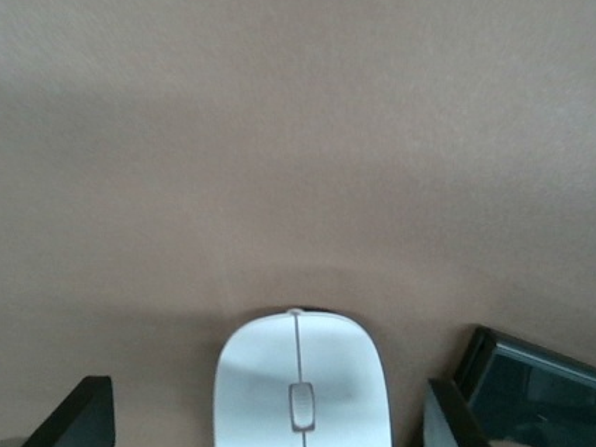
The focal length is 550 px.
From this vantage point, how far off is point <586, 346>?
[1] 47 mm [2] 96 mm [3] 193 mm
[3] 193 mm
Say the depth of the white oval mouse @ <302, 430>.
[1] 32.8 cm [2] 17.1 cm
[2] 17.1 cm
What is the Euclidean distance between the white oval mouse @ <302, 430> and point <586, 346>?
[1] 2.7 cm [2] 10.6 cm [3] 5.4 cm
[2] 10.6 cm
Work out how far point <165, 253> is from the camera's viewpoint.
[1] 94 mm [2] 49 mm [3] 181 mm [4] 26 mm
[3] 181 mm
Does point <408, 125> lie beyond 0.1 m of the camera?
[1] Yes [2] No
[1] Yes
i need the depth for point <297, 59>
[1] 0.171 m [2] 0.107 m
[1] 0.171 m
